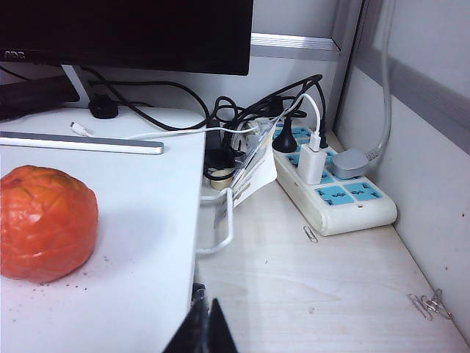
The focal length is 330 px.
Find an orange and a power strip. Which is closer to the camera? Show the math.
Orange: at (44, 223), depth ~ 19.9 cm
Power strip: at (330, 184), depth ~ 41.2 cm
Comparison: 19.9 < 41.2
Closer: orange
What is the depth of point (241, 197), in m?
0.363
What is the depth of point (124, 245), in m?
0.266
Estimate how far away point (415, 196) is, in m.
0.369
